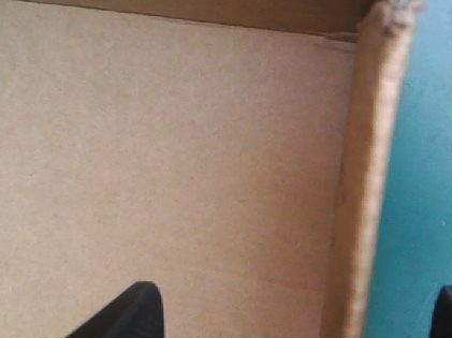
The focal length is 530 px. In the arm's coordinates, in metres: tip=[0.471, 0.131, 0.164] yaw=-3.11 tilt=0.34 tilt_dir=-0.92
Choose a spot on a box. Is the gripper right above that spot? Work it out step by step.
Box: pixel (171, 116)
Where the gripper would land: (334, 252)
Error right in the image ≈ -0.063 m
Error up in the image ≈ 0.049 m
Image right, in the arm's axes = (cos(yaw), sin(yaw)) = (cos(-3.11), sin(-3.11)) = (-1.000, -0.032)
Image up, in the arm's axes = (-sin(yaw), cos(yaw)) = (0.032, -1.000)
Move = error right × image right + error up × image up = -0.063 × (-1.000, -0.032) + 0.049 × (0.032, -1.000) = (0.065, -0.047) m
Target = tip + move = (0.471, 0.131) + (0.065, -0.047) = (0.536, 0.084) m
Length of the move = √(0.065² + (-0.047)²) = 0.080 m
Lined up (within 0.02 m)? 0.080 ≥ 0.02, so no
